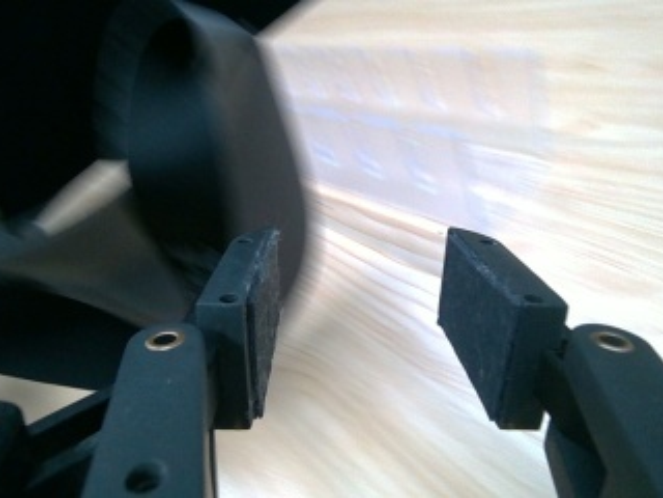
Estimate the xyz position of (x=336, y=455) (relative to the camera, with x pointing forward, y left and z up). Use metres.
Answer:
(0.185, -0.002, -0.085)

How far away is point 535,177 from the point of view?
24.2 centimetres

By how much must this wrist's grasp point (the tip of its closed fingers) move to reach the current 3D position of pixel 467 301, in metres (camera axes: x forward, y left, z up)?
(-0.019, -0.021, -0.004)

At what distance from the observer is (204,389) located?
62mm

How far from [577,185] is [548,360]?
184 mm

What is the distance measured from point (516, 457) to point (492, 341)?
103 mm

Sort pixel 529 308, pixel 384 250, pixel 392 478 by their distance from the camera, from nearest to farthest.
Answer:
1. pixel 529 308
2. pixel 392 478
3. pixel 384 250

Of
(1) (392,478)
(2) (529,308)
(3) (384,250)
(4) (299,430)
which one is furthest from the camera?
(3) (384,250)

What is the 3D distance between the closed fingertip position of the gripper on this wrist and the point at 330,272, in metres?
0.139

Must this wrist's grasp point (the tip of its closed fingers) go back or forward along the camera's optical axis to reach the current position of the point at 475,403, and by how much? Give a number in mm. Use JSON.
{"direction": "forward", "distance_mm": 66}

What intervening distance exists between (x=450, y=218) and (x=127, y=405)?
209 millimetres

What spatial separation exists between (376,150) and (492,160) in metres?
0.068

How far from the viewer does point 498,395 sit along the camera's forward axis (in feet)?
0.265

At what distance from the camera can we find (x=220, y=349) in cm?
7.5

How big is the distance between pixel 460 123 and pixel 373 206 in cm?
8.3

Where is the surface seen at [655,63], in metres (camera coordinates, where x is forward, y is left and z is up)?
(0.268, -0.192, 0.110)

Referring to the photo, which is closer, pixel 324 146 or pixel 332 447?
pixel 332 447

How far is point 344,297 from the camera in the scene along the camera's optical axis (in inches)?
9.30

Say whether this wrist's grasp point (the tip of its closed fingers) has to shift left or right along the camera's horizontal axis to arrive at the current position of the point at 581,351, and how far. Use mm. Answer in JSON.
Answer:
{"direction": "right", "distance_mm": 31}

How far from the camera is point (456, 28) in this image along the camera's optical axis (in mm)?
387

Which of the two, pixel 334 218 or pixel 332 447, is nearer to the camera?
pixel 332 447

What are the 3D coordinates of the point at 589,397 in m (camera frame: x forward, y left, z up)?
(0.064, -0.037, -0.021)

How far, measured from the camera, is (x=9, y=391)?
11.20 inches

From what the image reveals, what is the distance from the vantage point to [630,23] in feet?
0.991

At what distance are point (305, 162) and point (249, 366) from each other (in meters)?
0.238

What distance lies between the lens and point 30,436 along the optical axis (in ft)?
0.201

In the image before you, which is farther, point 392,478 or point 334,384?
point 334,384
